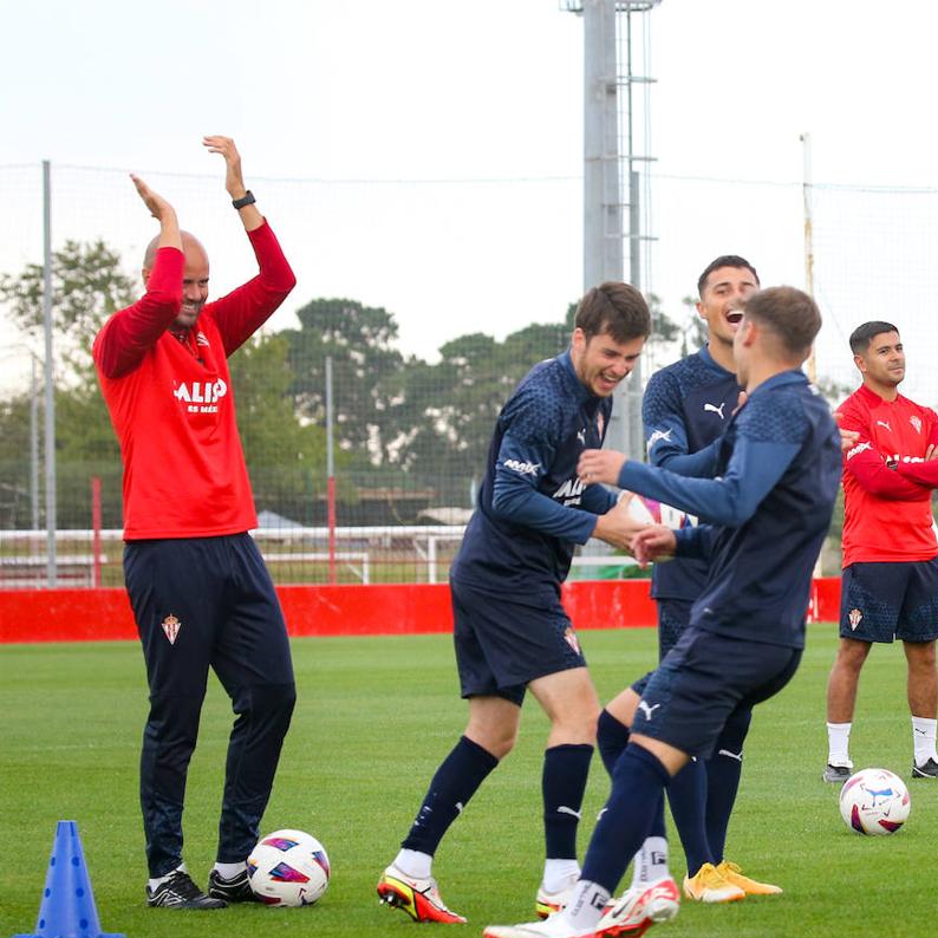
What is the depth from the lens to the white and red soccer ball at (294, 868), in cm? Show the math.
Edge pixels: (247, 868), (331, 868)
Physical span across the view: about 29.4 cm
Span in pixels = 331 - 247 = 84 px
Focal length: about 3710 px
Depth = focal length * physical span / span in pixels = 3710 * 29.4 / 84 = 1298.5 cm
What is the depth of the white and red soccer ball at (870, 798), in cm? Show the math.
Edge pixels: (838, 802), (911, 802)
Physical span across the view: about 30.7 cm
Span in pixels = 911 - 838 = 73 px
Depth = focal length * physical span / span in pixels = 3710 * 30.7 / 73 = 1560.2 cm
